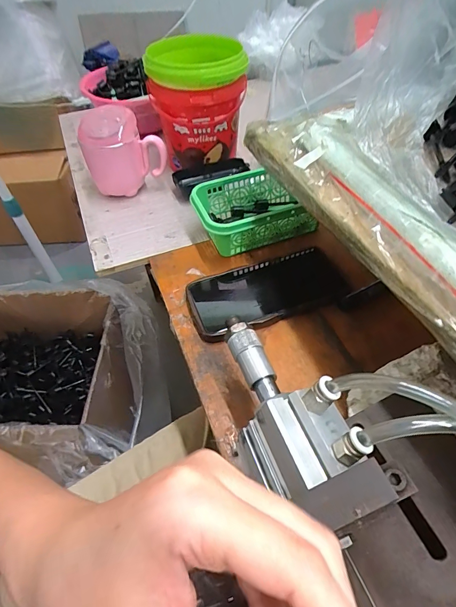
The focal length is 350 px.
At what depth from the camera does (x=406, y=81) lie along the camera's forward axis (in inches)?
10.06

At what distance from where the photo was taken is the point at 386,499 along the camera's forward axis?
0.523 ft

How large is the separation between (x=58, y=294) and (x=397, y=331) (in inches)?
26.49

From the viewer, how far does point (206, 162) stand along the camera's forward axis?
20.36 inches

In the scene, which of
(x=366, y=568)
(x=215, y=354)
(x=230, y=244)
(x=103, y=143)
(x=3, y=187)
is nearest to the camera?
(x=366, y=568)

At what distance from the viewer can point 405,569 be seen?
0.197 m

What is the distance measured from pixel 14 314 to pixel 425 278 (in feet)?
2.799

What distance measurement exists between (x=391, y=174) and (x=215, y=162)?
0.342 metres

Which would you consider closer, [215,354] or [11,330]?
[215,354]

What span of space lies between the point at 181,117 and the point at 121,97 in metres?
0.162

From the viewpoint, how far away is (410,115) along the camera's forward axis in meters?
0.266

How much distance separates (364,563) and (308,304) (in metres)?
0.216

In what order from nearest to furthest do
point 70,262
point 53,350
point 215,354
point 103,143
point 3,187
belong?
point 215,354, point 103,143, point 53,350, point 3,187, point 70,262

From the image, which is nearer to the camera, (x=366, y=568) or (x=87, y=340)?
(x=366, y=568)

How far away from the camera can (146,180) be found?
1.732ft

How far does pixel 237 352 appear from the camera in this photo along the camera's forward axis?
0.848 ft

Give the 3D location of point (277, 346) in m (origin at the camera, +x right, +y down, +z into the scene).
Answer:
(0.047, 0.042, 0.337)

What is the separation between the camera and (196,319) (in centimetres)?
36.1

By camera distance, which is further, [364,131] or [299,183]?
[299,183]

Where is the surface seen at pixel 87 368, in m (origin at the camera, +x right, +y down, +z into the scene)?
(-0.322, 0.149, 0.806)

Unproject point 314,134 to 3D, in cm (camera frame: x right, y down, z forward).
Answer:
(7.4, -14.6, 30.3)

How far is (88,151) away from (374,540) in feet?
1.716

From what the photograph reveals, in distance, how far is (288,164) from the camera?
0.300 m
